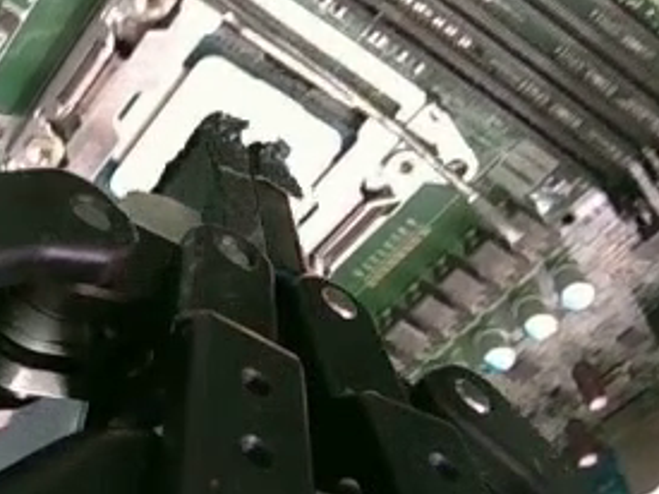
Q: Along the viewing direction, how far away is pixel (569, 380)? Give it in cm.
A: approximately 27.2 centimeters
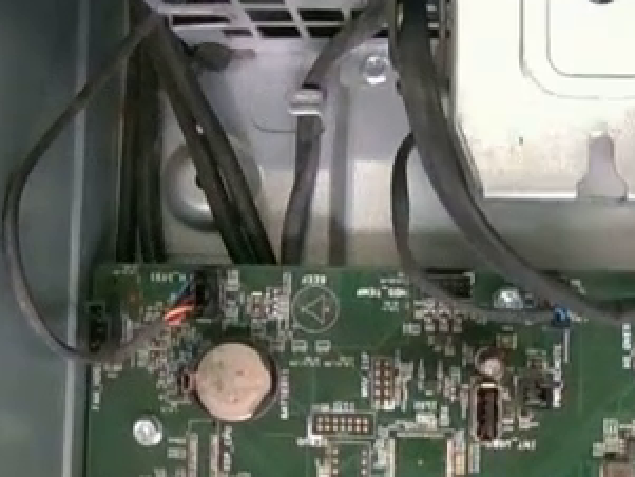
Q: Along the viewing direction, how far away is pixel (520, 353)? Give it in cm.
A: approximately 21.3 centimeters
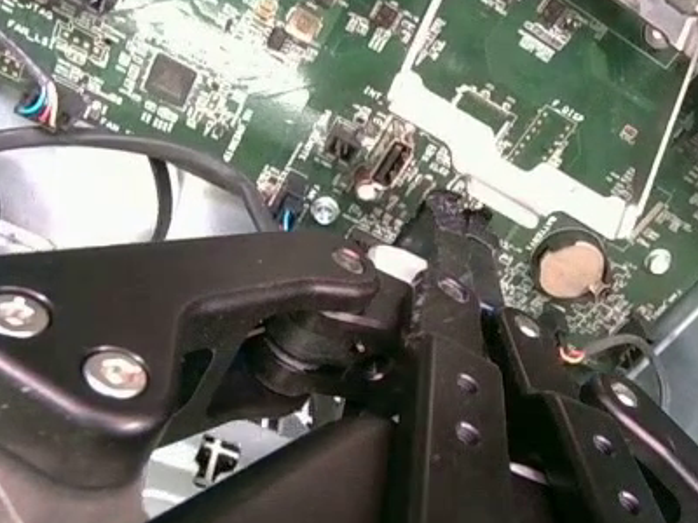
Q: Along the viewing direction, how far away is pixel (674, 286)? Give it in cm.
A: approximately 20.8 centimeters
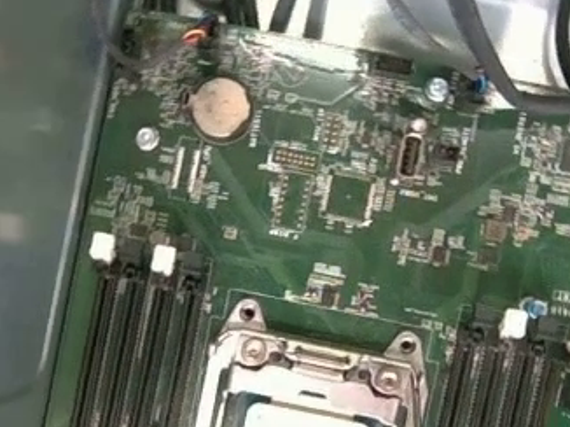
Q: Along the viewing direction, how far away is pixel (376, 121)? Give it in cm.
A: approximately 24.3 centimeters
